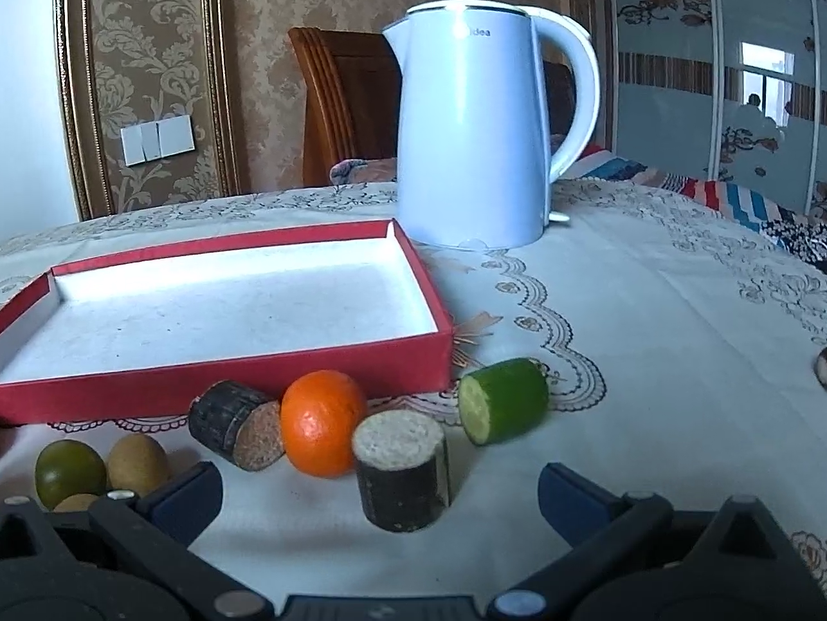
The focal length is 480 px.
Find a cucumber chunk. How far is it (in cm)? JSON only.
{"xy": [502, 399], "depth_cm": 19.6}
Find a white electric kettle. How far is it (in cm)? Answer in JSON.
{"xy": [478, 130], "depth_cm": 39.1}
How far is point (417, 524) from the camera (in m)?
0.167
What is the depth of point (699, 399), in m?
0.221
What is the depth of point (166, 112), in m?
0.951
